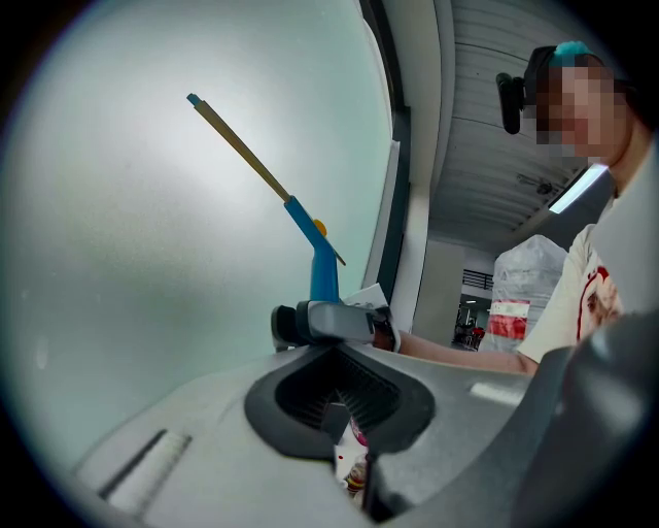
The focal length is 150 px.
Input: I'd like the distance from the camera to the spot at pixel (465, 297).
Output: 207.9 in.
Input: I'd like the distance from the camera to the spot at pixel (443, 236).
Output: 100.3 in.
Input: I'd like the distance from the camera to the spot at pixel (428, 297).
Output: 52.7 in.
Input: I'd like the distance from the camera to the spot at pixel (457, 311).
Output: 46.7 in.
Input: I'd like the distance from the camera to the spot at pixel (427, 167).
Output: 52.6 in.
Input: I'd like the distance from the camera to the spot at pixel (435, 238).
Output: 104.4 in.
